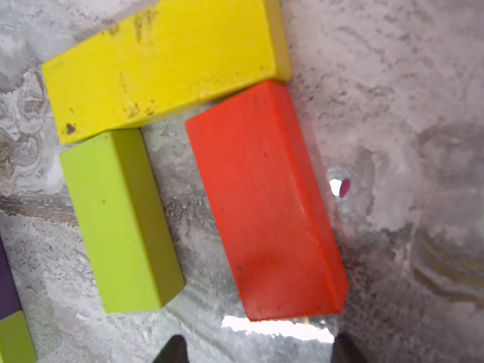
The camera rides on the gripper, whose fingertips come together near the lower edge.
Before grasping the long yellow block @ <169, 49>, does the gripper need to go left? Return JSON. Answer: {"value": true}
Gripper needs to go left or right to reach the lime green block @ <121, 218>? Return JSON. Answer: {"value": "left"}
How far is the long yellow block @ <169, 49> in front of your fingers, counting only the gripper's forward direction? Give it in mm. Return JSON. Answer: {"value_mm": 32}
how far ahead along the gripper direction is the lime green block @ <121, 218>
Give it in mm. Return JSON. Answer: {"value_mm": 27}
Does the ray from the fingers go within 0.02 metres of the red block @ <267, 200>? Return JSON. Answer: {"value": false}
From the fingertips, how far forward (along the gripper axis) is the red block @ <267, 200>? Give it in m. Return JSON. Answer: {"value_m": 0.009}
